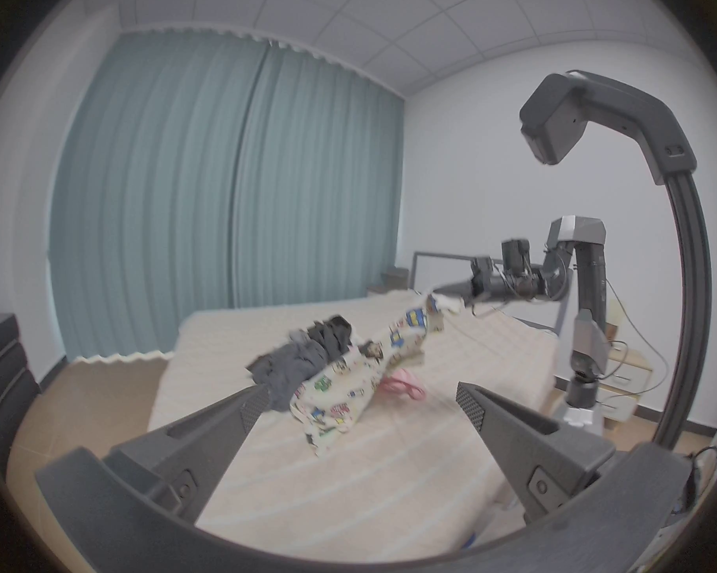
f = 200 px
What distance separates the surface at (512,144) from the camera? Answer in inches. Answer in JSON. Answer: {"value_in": 47.0}
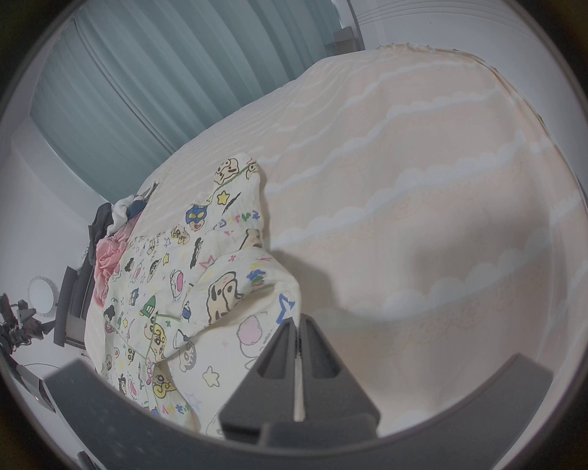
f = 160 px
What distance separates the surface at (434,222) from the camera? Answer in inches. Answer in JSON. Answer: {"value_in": 3.3}
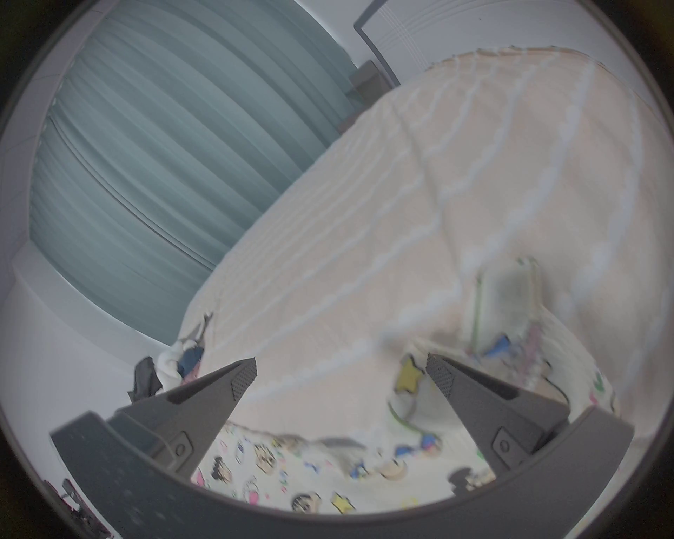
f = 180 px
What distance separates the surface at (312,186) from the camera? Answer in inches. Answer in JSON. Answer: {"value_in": 22.9}
